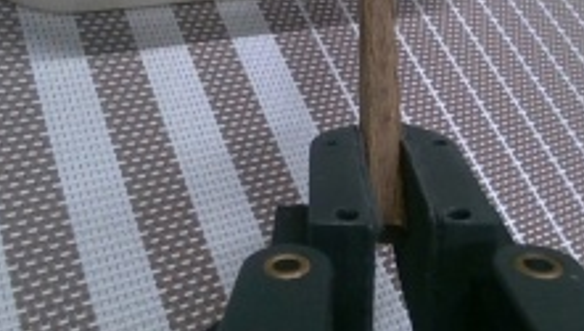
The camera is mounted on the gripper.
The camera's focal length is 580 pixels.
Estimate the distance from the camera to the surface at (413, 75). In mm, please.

154

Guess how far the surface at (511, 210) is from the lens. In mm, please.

140

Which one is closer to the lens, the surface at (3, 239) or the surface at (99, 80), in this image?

surface at (3, 239)

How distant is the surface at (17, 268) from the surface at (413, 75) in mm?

105

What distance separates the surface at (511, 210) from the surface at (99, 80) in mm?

101

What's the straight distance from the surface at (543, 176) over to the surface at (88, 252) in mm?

112

